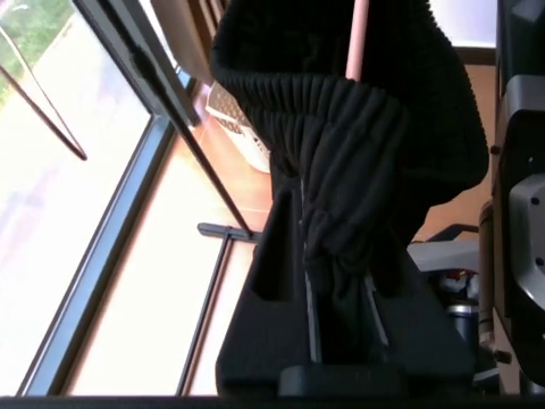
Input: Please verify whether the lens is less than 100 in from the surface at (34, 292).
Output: Yes
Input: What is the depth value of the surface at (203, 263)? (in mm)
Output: ~1353 mm
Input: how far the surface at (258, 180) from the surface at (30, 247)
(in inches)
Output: ~31.2 in
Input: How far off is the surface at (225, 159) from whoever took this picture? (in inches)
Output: ~61.3 in
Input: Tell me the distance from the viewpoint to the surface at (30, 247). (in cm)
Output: ~117.2 cm
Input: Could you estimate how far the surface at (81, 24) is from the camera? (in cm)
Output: ~123.7 cm
